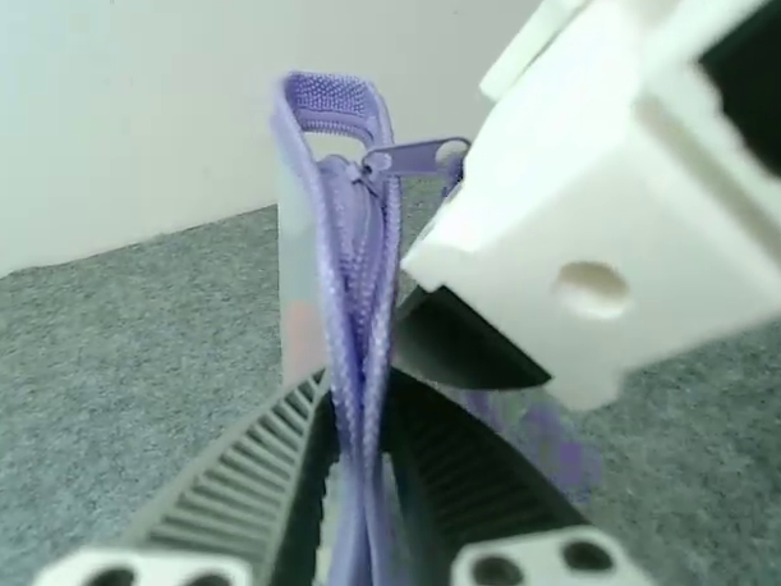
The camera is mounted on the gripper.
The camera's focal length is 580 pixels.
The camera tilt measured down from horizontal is 42 deg.
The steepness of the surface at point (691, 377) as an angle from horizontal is 0 deg.
